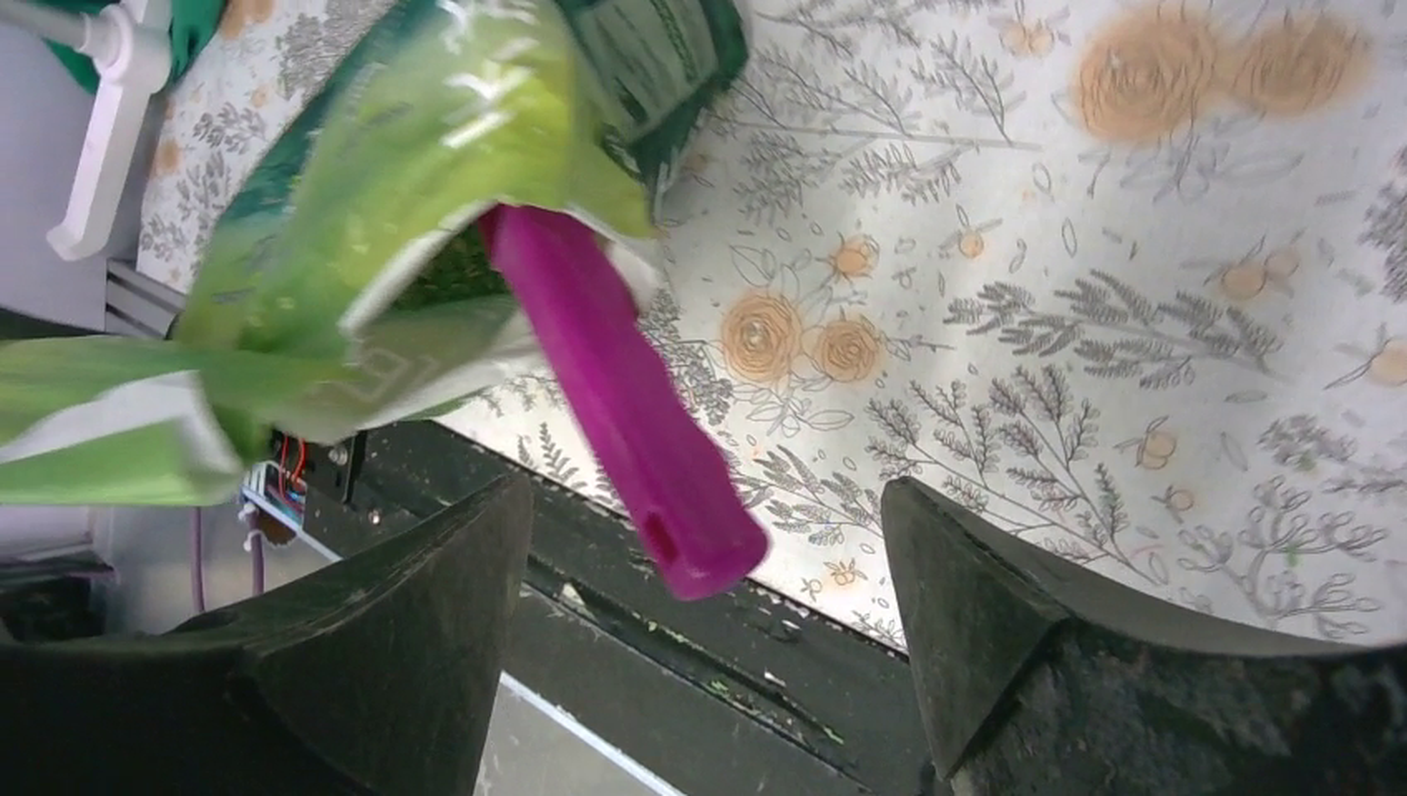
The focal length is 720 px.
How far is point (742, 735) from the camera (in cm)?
33.7
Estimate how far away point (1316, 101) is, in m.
0.224
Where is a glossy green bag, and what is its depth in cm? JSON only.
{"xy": [415, 183], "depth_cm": 19.1}
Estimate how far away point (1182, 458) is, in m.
0.248
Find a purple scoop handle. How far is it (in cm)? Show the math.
Location: (621, 407)
Edges: (578, 419), (668, 368)
Size in the image = √((668 − 578)² + (419 − 368)²) = 103 px
Physical size ≈ 2.6 cm
Depth = focal length × physical size ÷ size in the image = 720 × 2.6 ÷ 103 = 18.2 cm
